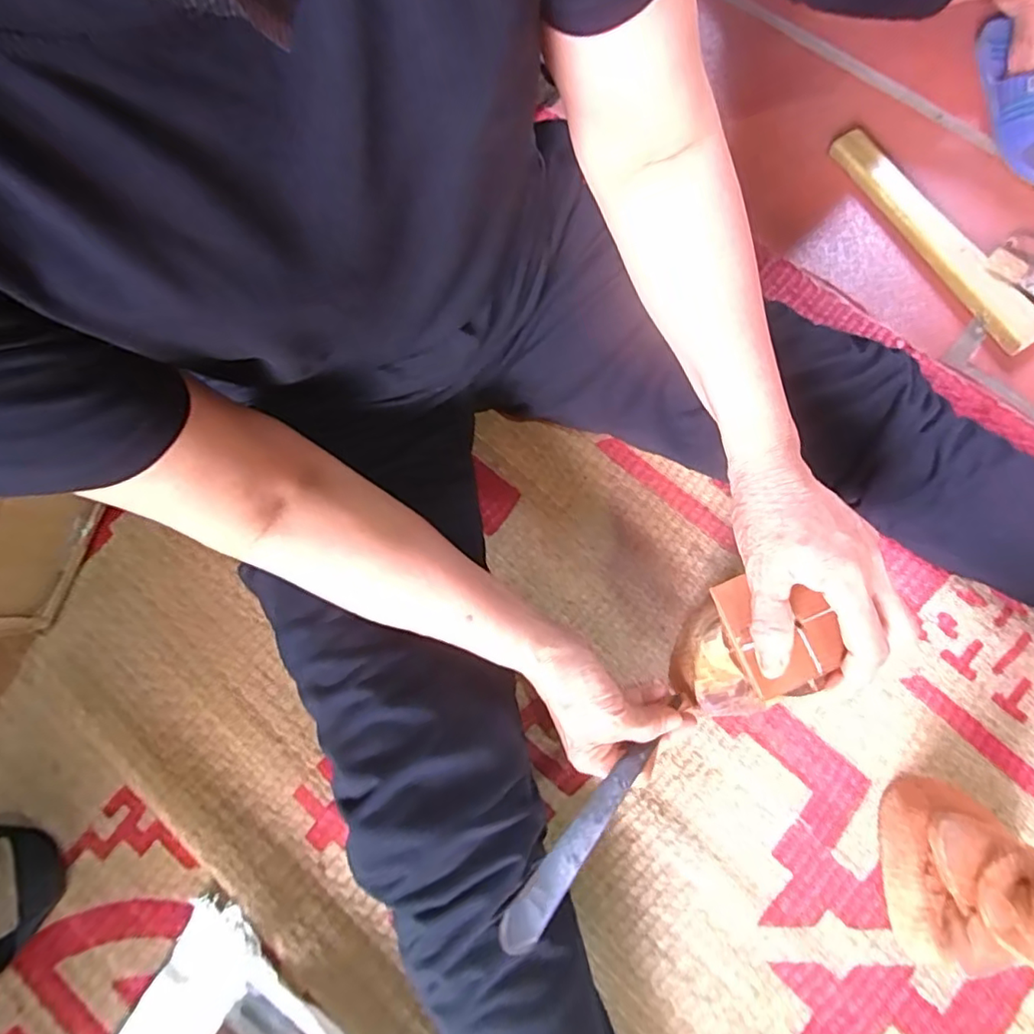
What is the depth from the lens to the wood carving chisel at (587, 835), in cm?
38.8
